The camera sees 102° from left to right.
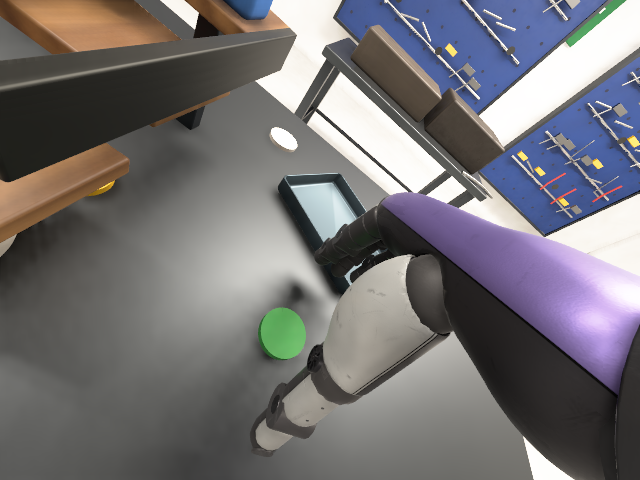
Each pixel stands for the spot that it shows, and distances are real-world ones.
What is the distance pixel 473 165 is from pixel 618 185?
2908mm

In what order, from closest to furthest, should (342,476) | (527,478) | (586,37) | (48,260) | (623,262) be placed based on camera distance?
(48,260) → (342,476) → (527,478) → (586,37) → (623,262)

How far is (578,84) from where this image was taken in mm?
2696

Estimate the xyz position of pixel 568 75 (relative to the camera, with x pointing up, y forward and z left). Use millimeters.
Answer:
(1704, 2674, -2574)

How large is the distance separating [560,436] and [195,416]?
0.847ft

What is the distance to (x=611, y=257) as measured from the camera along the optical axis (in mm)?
3531

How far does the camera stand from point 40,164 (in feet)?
0.434

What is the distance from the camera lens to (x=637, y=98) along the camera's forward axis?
253.4 centimetres

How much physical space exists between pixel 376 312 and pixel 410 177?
3217mm

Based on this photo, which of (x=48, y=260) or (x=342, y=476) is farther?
(x=342, y=476)

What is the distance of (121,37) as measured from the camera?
224 mm

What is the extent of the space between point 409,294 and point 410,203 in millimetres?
71

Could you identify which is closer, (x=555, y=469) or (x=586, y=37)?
(x=555, y=469)

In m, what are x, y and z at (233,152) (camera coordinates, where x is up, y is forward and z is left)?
(0.147, 0.434, 0.145)

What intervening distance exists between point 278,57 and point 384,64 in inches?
54.80

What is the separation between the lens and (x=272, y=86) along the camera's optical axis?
2.292m

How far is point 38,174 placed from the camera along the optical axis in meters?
0.171

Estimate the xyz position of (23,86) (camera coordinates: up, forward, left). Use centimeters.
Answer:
(6.2, 10.4, 11.9)

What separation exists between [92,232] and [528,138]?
3978 mm

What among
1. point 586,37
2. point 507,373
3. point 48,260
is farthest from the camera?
point 586,37

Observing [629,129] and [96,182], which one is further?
[629,129]

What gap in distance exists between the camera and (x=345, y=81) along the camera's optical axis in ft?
10.733

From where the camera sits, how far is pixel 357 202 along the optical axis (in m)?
0.528
